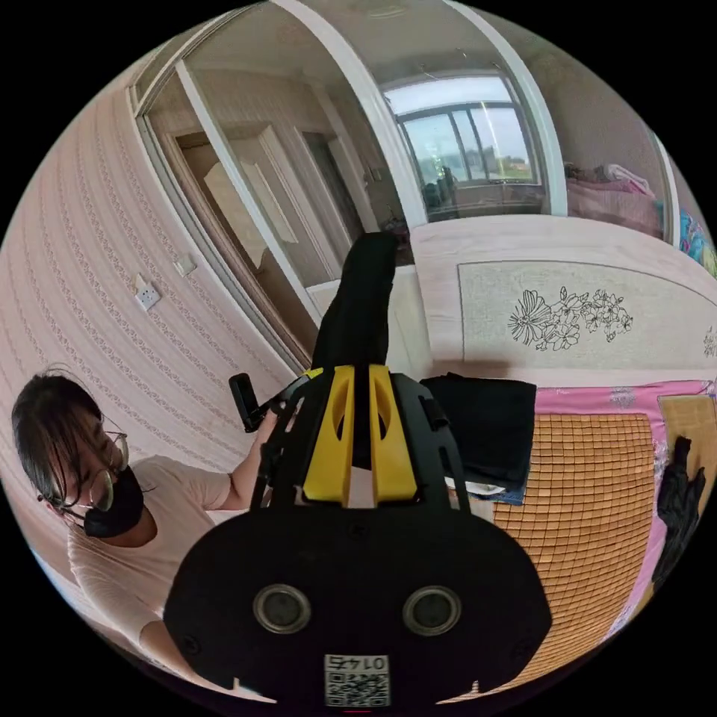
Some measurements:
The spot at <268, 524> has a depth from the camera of 0.044 metres.
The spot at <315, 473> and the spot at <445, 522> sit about 0.043 metres from each other.
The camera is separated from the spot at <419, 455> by 0.068 metres.
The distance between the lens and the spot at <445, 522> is 0.044 metres.
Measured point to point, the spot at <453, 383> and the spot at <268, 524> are 0.535 metres apart.
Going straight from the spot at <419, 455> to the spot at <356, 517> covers 0.032 metres.
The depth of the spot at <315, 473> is 0.063 metres.
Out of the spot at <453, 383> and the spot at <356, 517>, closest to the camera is the spot at <356, 517>.
